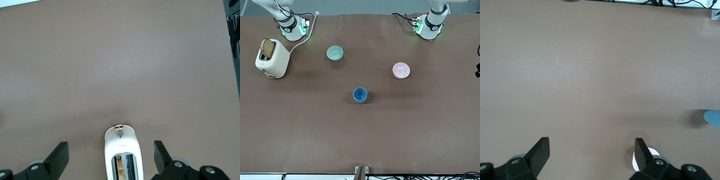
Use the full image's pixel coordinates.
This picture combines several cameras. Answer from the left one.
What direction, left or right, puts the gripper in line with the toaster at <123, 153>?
right
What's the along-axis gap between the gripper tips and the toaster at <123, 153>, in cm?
33.0 cm
